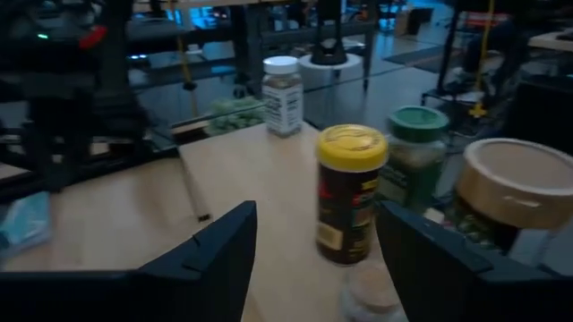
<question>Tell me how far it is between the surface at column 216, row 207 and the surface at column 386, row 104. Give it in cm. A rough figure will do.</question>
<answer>Approx. 277 cm.</answer>
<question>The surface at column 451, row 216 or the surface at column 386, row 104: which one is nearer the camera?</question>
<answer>The surface at column 451, row 216.</answer>
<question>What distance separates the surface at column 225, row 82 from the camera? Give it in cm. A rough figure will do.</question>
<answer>Approx. 332 cm.</answer>
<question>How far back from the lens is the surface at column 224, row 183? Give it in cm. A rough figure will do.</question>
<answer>Approx. 35 cm.</answer>
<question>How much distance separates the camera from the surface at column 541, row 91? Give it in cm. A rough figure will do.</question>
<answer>Approx. 149 cm.</answer>
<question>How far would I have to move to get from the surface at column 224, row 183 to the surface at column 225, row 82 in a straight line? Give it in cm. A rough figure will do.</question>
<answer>Approx. 317 cm.</answer>
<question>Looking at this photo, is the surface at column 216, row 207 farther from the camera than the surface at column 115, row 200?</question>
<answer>No.</answer>
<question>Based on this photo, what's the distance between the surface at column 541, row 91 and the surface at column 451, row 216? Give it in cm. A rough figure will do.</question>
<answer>Approx. 182 cm.</answer>
